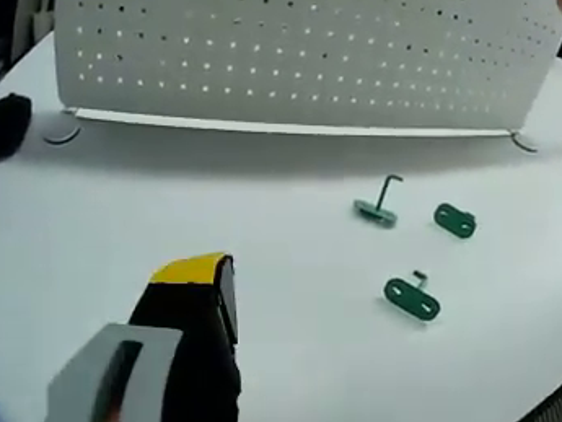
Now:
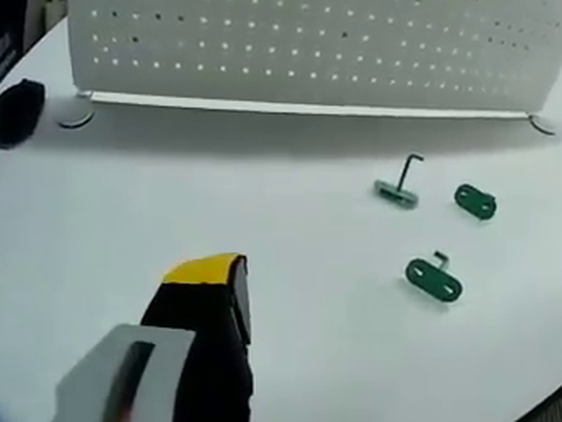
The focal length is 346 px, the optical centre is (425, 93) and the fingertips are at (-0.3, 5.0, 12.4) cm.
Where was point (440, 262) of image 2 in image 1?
[419, 281]
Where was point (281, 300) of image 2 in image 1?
[263, 316]
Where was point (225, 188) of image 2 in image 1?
[207, 205]
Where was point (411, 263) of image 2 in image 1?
[389, 282]
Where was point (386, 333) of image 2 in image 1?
[366, 350]
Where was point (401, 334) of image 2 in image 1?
[381, 352]
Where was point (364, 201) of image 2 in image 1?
[343, 220]
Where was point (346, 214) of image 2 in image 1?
[326, 233]
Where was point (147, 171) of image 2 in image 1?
[131, 188]
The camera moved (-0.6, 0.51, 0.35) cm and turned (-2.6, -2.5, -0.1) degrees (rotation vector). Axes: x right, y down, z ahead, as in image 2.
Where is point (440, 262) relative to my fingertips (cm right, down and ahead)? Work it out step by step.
In image 1: (419, 281)
Lens distortion: too large to triangulate
Depth ≈ 26.3 cm
Right of the camera ≈ 1.3 cm
Down from the camera ≈ 14.0 cm
From the fingertips = (right, down, depth) - fingertips = (1.3, 14.0, 26.3) - (-0.3, 5.0, 12.4) = (1.6, 9.0, 13.9) cm
Between the fingers? no
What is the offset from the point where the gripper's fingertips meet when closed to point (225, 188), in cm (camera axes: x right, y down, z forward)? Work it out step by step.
In image 1: (207, 205)
Lens distortion: too large to triangulate
Depth ≈ 25.0 cm
Right of the camera ≈ -16.9 cm
Down from the camera ≈ 8.0 cm
From the fingertips = (right, down, depth) - fingertips = (-16.9, 8.0, 25.0) - (-0.3, 5.0, 12.4) = (-16.6, 3.0, 12.6) cm
Between the fingers? no
